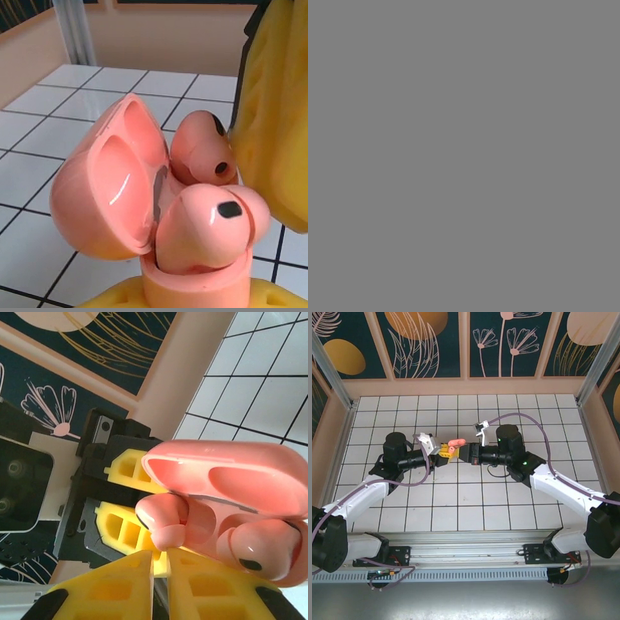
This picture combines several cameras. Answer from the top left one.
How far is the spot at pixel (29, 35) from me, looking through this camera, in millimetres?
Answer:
Approximately 754 mm.
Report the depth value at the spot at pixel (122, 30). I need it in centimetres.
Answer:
Estimated at 82.0 cm.
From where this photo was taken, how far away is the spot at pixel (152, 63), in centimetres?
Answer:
Depth: 83.3 cm.
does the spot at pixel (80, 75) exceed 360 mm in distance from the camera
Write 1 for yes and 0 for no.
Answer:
1
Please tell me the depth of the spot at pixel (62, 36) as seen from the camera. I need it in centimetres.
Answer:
It's 84.3 cm away.
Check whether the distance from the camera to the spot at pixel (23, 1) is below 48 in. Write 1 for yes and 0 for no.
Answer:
1
